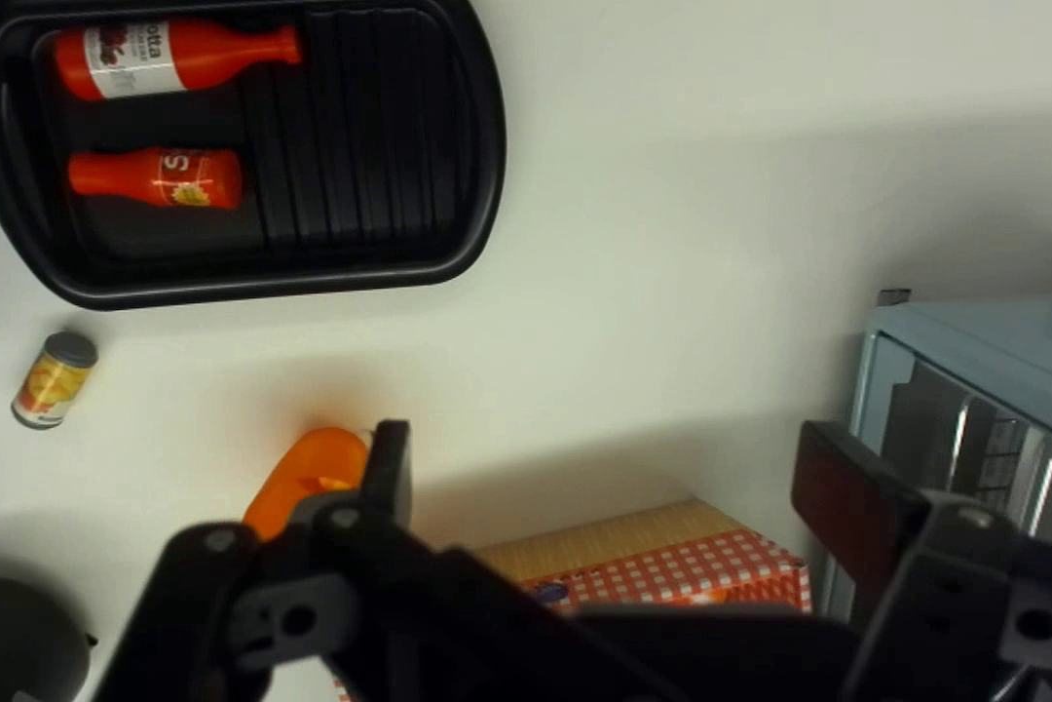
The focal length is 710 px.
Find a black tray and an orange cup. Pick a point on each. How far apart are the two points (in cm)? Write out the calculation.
Black tray: at (361, 128), depth ≈ 37.2 cm
Orange cup: at (293, 478), depth ≈ 39.9 cm
Gap in the image plane ≈ 19.1 cm
Depth gap = 39.9 - 37.2 = 2.7 cm
Straight-line distance = sqrt(gap in the image plane^2 + depth gap^2) = sqrt(19.1^2 + 2.7^2) = 19.3 cm
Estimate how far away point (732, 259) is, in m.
0.416
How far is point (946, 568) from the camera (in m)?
0.095
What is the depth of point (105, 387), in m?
0.419
